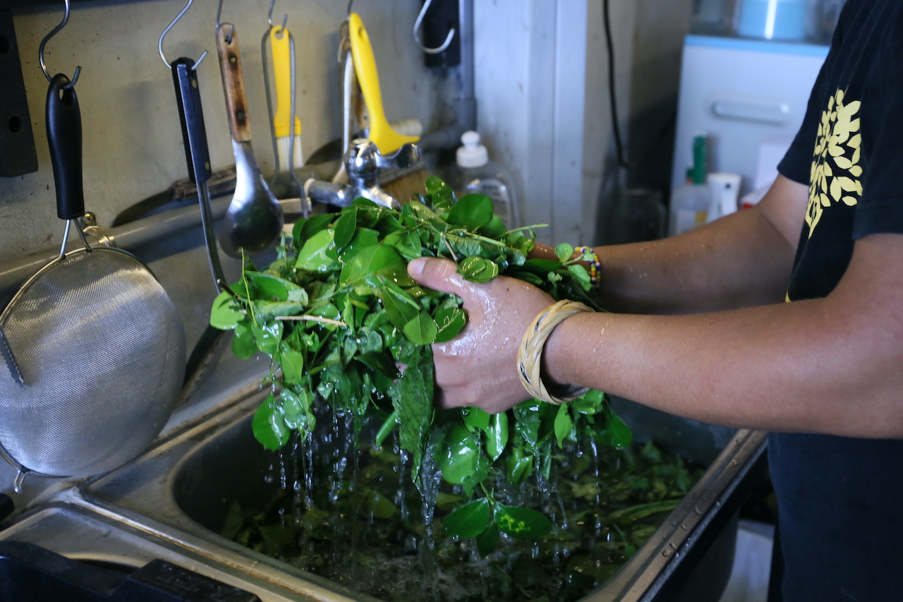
1. How far back from the lens is the bundle of green leaves at (395, 322)? Tell me briefly.
It's roughly 38.7 inches from the lens.
2. Which of the white plastic bottle at (691, 195) and the spot at (510, 39) is the camera farther from? Tell me briefly.
The white plastic bottle at (691, 195), I'd say.
3. Give the depth of the spot at (410, 400) relative to the camera. Tell me briefly.
I'd say 40.6 inches.
4. depth from camera for the spot at (360, 298)
Tell me briefly.
Maybe 39.6 inches.
5. What is the distance between the camera and the spot at (97, 115)? Tell me briefly.
45.2 inches, roughly.
6. How far is the bundle of green leaves at (395, 322) away from the white plastic bottle at (691, 195)? Tell me briefly.
Around 37.4 inches, point to point.
